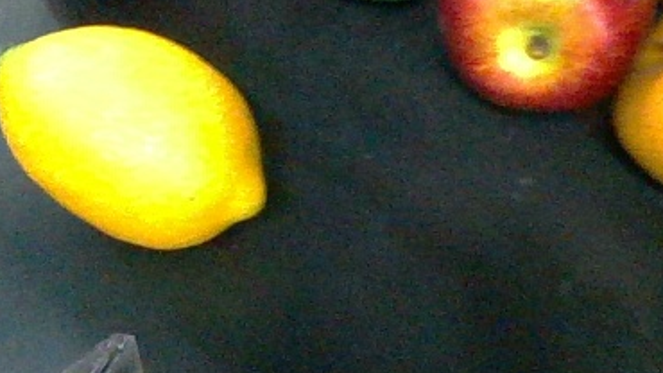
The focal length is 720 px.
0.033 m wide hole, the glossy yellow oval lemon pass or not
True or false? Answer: false
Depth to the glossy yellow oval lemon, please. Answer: about 0.204 m
